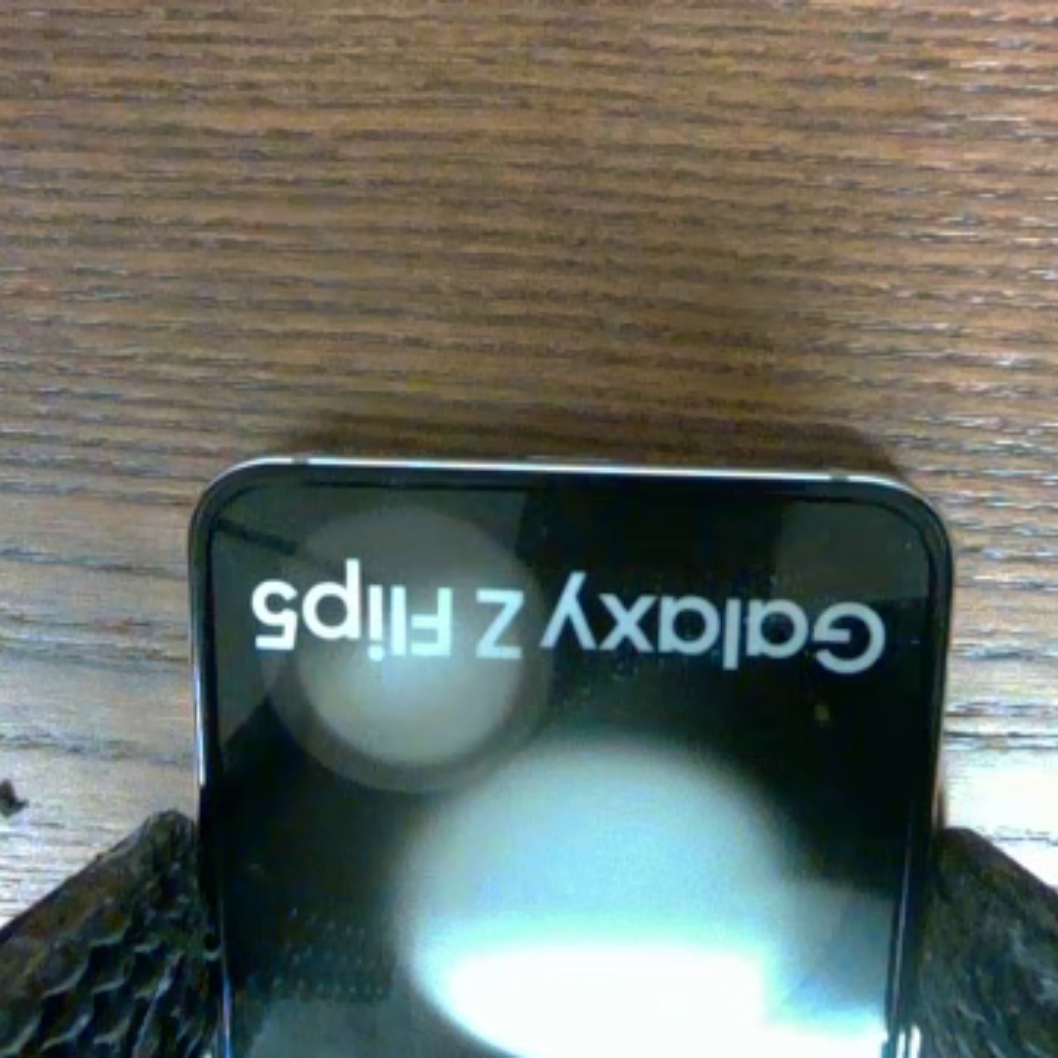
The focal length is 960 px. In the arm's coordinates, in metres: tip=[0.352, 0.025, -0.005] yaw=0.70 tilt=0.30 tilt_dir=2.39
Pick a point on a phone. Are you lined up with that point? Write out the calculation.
Phone: pixel (571, 674)
Spot straight below the gripper: (583, 877)
Error right in the image ~ -0.001 m
Error up in the image ~ 0.023 m
Image right, in the arm's axes = (cos(yaw), sin(yaw)) = (cos(0.70), sin(0.70)) = (0.765, 0.644)
Image up, in the arm's axes = (-sin(yaw), cos(yaw)) = (-0.644, 0.765)
Move = error right * image right + error up * image up = -0.001 * (0.765, 0.644) + 0.023 * (-0.644, 0.765) = (-0.016, 0.017) m
New position = tip + move = (0.352, 0.025) + (-0.016, 0.017) = (0.336, 0.042) m
Length of the move = sqrt((-0.016)**2 + 0.017**2) = 0.023 m
Lined up (within 0.02 m)? 0.023 >= 0.02, so no
